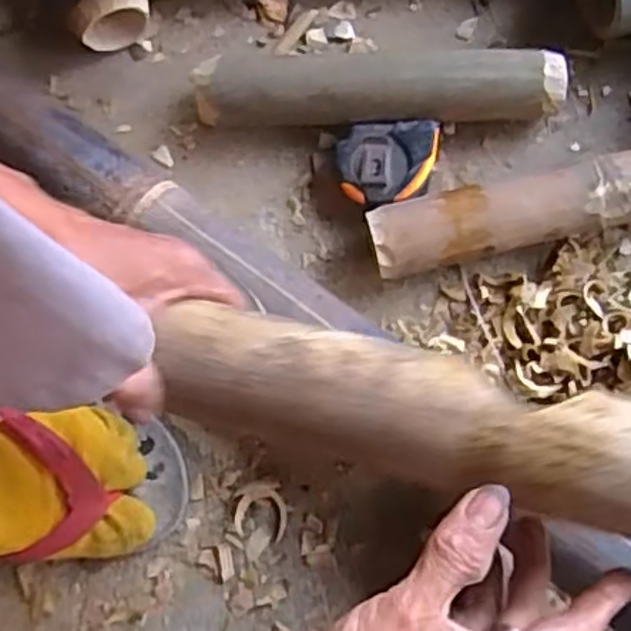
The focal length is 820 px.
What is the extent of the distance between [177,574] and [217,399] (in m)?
0.200

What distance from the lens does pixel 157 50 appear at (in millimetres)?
600

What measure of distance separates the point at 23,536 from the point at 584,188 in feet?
1.289

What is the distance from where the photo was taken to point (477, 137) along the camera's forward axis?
56.9 cm

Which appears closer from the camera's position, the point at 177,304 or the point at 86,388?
the point at 86,388

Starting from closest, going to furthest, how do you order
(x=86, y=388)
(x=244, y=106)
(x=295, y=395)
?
(x=86, y=388)
(x=295, y=395)
(x=244, y=106)

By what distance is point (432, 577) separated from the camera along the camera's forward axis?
1.043ft

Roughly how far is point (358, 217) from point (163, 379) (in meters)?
0.220

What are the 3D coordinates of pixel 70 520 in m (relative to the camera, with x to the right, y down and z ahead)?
(-0.143, 0.118, 0.515)

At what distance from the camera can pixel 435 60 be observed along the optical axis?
52.5cm

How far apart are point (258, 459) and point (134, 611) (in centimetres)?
11.6

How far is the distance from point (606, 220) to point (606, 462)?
0.230m

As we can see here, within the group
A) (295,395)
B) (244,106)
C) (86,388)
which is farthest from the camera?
(244,106)

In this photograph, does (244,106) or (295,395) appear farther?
(244,106)

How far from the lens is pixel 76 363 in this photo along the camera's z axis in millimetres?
299

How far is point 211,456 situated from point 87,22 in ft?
1.005

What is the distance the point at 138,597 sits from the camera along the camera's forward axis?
1.785ft

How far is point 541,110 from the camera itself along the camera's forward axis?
0.535 m

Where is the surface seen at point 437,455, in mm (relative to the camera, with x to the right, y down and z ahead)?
(53, 58, 359)

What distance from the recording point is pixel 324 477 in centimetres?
55.0

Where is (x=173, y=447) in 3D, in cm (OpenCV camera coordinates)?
(-9.0, 8.2, 55.0)

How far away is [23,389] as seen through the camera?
0.308 meters

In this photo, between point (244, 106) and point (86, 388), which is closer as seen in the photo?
point (86, 388)
